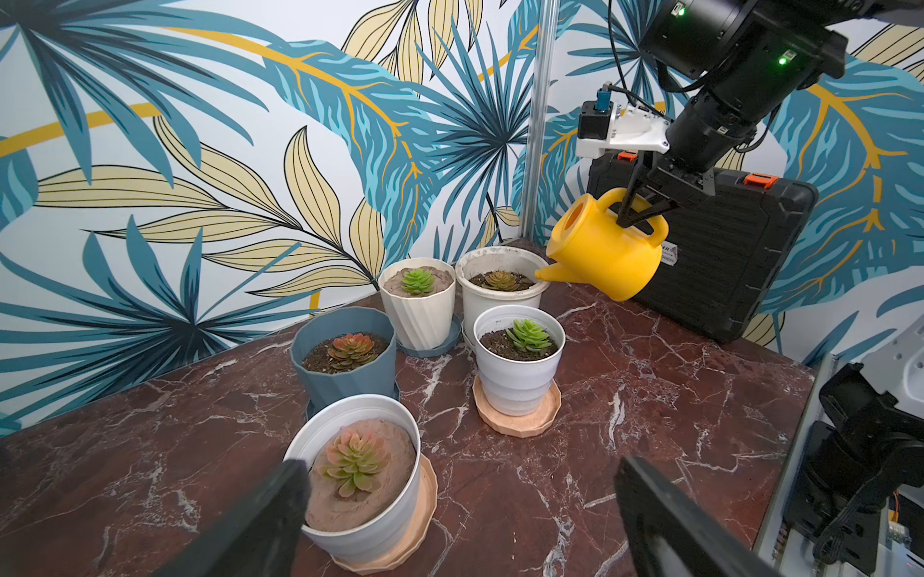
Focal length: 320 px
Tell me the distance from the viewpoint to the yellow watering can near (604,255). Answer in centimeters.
41.9 cm
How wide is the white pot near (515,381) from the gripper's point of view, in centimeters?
11.1 cm
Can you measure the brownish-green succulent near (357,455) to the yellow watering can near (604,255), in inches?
14.1 in
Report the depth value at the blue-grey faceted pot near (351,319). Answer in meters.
0.499 m
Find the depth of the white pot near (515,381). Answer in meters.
0.431 m
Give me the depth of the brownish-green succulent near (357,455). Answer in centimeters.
31.1 cm
